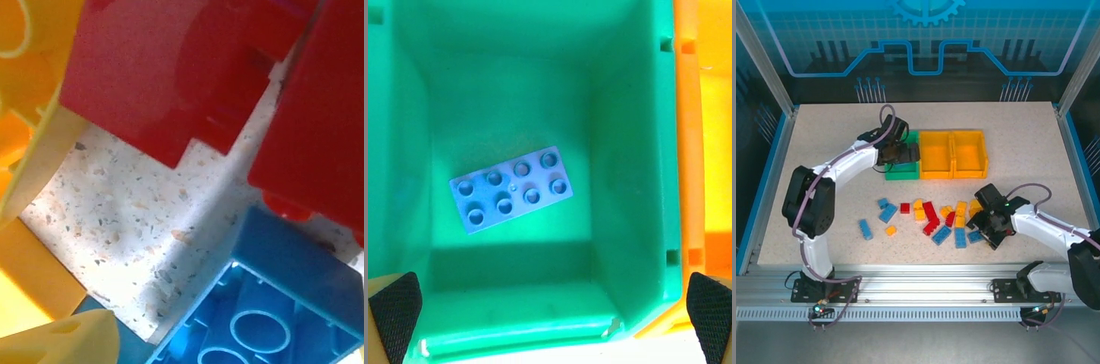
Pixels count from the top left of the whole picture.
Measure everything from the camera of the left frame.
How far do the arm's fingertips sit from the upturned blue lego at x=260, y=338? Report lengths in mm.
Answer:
17 mm away.
